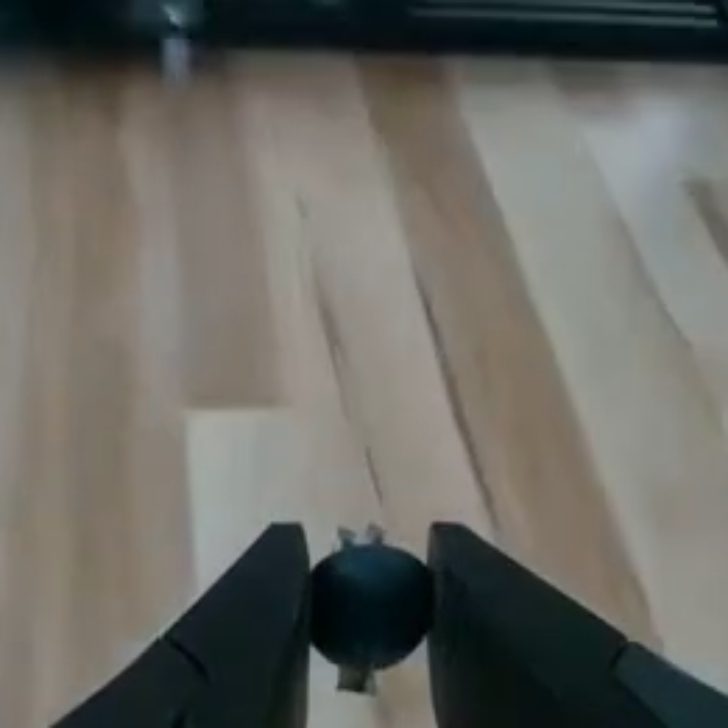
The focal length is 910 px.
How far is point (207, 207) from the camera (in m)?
0.340
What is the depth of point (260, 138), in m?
0.369
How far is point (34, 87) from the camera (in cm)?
37.0
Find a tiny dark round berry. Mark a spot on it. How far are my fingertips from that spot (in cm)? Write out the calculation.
Where the fingertips would meet: at (383, 573), depth ~ 11.0 cm
Tiny dark round berry: at (372, 601), depth ~ 9.7 cm
Ahead = object depth - fingertip depth = 9.7 - 11.0 = -1.3 cm
Right of the fingertips ~ -0.2 cm
Down from the fingertips ~ 0.1 cm
Straight-line distance = sqrt(ahead**2 + right**2 + down**2) = sqrt((-1.3)**2 + (-0.2)**2 + 0.1**2) = 1.3 cm
